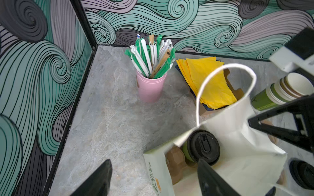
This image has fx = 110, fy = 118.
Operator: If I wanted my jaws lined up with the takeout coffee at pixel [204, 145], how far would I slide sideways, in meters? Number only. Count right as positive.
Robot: +0.130
